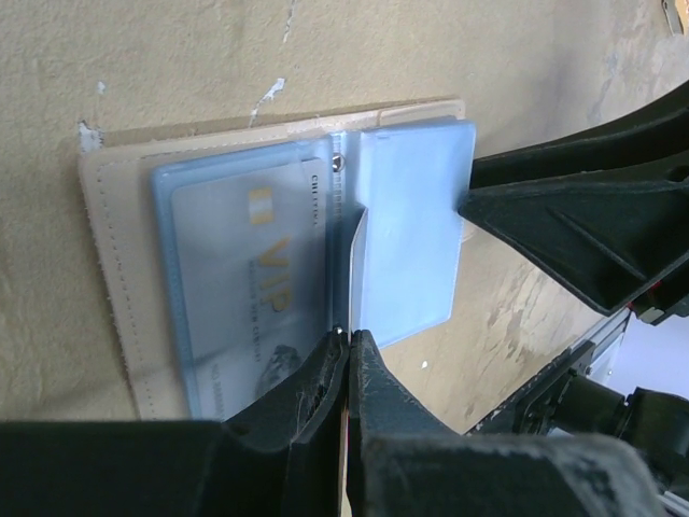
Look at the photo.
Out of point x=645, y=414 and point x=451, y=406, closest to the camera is point x=451, y=406.
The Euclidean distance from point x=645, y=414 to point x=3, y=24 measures 51.1 centimetres.
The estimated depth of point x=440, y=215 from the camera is 19.6 centimetres.
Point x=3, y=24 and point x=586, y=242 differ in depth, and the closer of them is point x=3, y=24.
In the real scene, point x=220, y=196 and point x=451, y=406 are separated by 24.6 centimetres, point to point.
